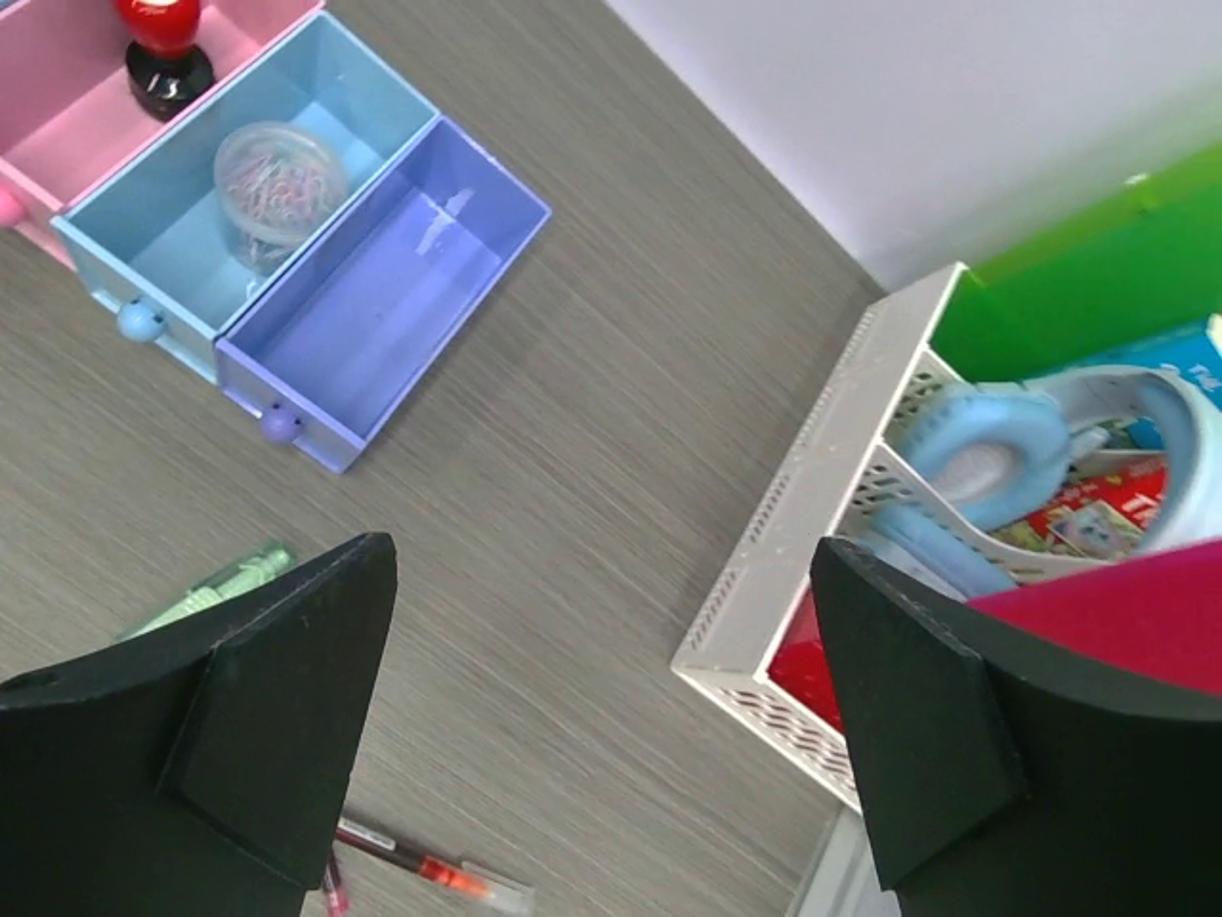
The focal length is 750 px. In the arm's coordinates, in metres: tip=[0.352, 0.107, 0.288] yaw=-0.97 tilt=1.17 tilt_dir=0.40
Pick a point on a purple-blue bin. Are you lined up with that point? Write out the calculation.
Purple-blue bin: at (325, 358)
Where the gripper would land if it went straight down: (388, 607)
Error right in the image ≈ -0.044 m
Error up in the image ≈ 0.129 m
Image right, in the arm's axes = (cos(yaw), sin(yaw)) = (cos(-0.97), sin(-0.97)) = (0.565, -0.825)
Image up, in the arm's axes = (-sin(yaw), cos(yaw)) = (0.825, 0.565)
Move = error right × image right + error up × image up = -0.044 × (0.565, -0.825) + 0.129 × (0.825, 0.565) = (0.082, 0.109) m
Goal = tip + move = (0.352, 0.107) + (0.082, 0.109) = (0.434, 0.216) m
Distance to move = √(0.082² + 0.109²) = 0.136 m
Lined up (within 0.02 m)? 0.136 ≥ 0.02, so no
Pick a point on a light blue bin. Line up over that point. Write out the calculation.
Light blue bin: at (146, 239)
Where the gripper would land if it went straight down: (388, 607)
Error right in the image ≈ -0.133 m
Error up in the image ≈ 0.172 m
Image right, in the arm's axes = (cos(yaw), sin(yaw)) = (cos(-0.97), sin(-0.97)) = (0.565, -0.825)
Image up, in the arm's axes = (-sin(yaw), cos(yaw)) = (0.825, 0.565)
Move = error right × image right + error up × image up = -0.133 × (0.565, -0.825) + 0.172 × (0.825, 0.565) = (0.067, 0.207) m
Goal = tip + move = (0.352, 0.107) + (0.067, 0.207) = (0.419, 0.314) m
Distance to move = √(0.067² + 0.207²) = 0.218 m
Already lined up (within 0.02 m)? 0.218 ≥ 0.02, so no
